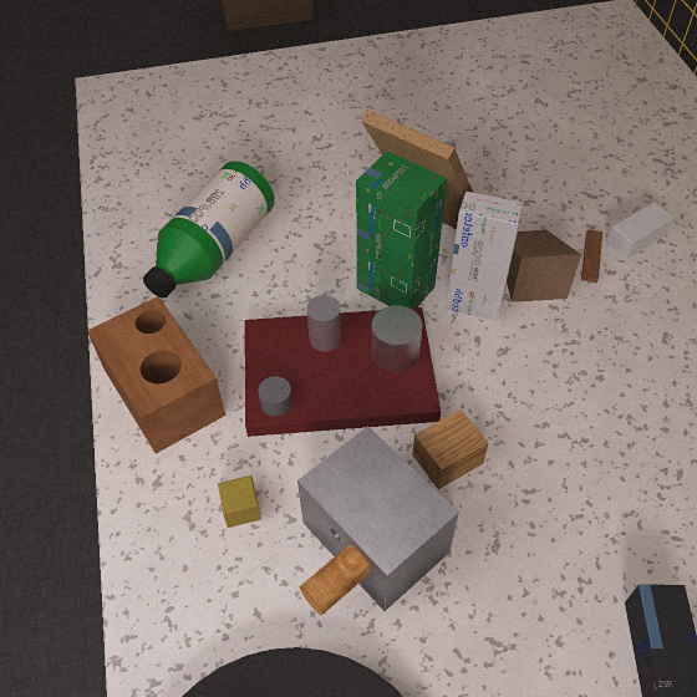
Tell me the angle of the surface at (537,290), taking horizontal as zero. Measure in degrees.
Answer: Roughly 90°.
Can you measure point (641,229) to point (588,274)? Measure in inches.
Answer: Roughly 3.0 in.
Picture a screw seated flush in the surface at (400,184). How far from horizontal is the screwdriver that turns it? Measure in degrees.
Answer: Roughly 90°.
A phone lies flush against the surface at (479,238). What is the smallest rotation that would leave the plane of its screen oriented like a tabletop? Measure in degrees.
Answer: Roughly 90°.
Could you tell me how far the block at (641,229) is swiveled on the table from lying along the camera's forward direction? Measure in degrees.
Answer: Roughly 56°.
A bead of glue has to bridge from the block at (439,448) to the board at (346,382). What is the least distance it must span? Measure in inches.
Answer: Roughly 0.6 in.
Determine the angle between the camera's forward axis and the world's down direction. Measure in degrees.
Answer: Roughly 37°.
